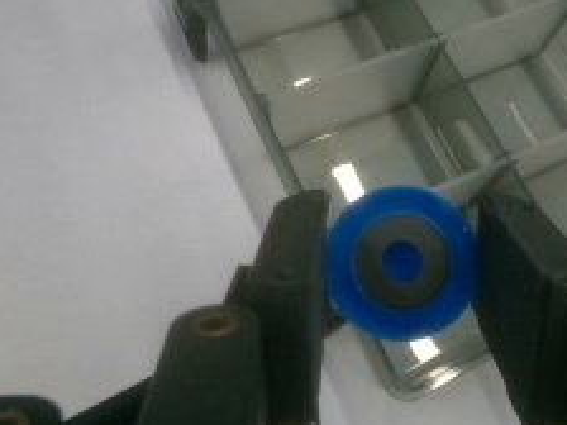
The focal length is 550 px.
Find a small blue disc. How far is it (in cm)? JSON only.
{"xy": [401, 251], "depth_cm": 8.7}
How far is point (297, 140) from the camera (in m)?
0.208
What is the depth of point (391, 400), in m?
0.185
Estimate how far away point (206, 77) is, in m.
0.218
